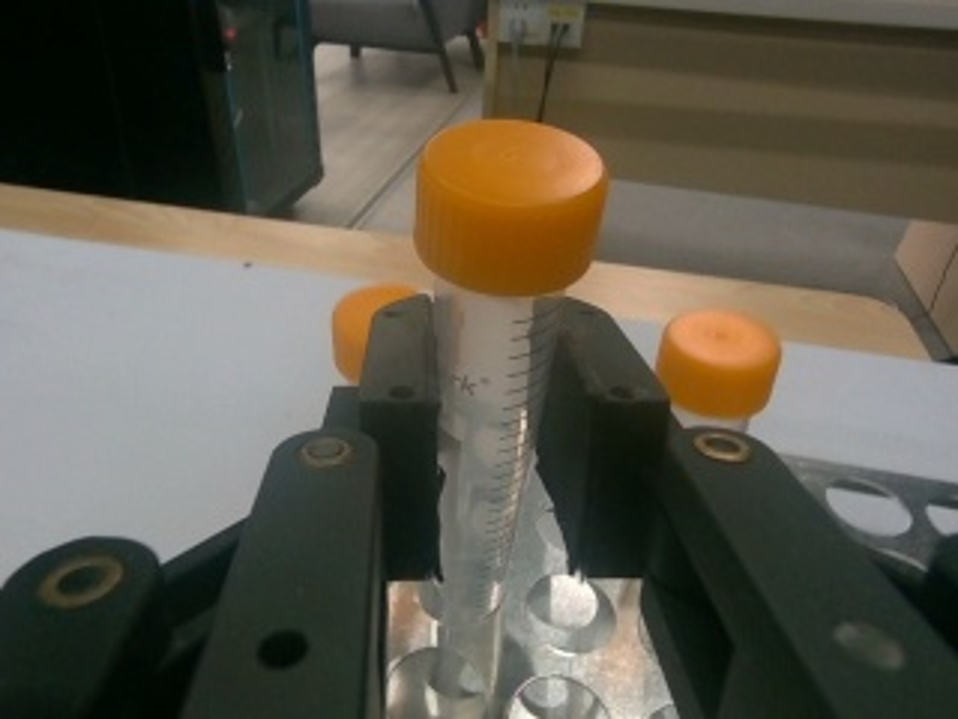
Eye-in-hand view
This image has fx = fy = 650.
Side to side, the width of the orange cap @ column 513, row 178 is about 0.019 m.
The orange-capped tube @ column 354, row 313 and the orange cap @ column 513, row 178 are 0.065 m apart.
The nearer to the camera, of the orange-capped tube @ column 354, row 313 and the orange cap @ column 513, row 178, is the orange cap.
